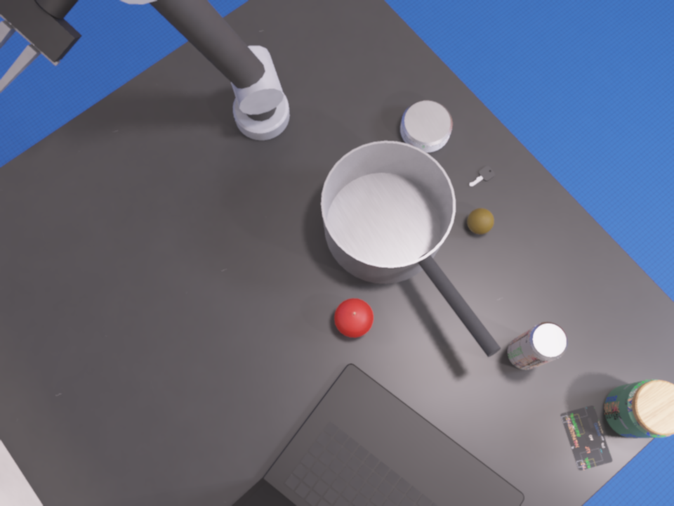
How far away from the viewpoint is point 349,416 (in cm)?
102.6

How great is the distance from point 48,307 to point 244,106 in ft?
1.47

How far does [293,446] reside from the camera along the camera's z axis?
101.3 centimetres

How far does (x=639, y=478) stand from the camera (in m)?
1.90

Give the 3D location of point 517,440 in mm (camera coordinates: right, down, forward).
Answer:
(274, 285, 1028)

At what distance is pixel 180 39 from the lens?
2279mm

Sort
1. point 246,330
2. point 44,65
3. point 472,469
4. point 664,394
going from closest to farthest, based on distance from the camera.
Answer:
point 664,394 < point 472,469 < point 246,330 < point 44,65

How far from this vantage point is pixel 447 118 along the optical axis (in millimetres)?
1137

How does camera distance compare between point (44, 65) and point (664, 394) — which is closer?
point (664, 394)

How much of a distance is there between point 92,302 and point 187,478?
0.32 m

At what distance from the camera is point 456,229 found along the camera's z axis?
112.0 cm

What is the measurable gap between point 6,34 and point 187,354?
51.5 centimetres

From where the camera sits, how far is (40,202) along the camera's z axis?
1.13 metres

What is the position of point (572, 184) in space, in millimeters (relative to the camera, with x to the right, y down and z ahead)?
(742, -216, 2137)

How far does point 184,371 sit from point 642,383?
0.68 meters

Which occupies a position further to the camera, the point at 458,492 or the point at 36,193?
the point at 36,193

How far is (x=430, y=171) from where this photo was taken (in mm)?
1064

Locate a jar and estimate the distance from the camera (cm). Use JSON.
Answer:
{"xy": [642, 409], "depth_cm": 93.2}
